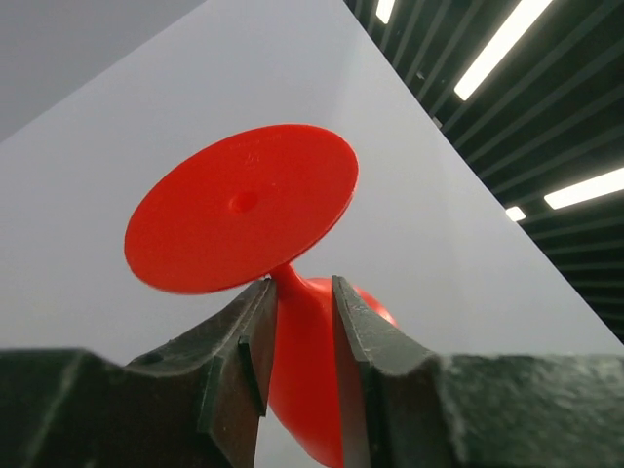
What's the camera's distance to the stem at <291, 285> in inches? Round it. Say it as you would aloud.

Six inches.

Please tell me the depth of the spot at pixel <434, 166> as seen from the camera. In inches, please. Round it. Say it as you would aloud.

Twenty-nine inches.

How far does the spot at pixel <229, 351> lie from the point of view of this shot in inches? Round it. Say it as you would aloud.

Three inches.

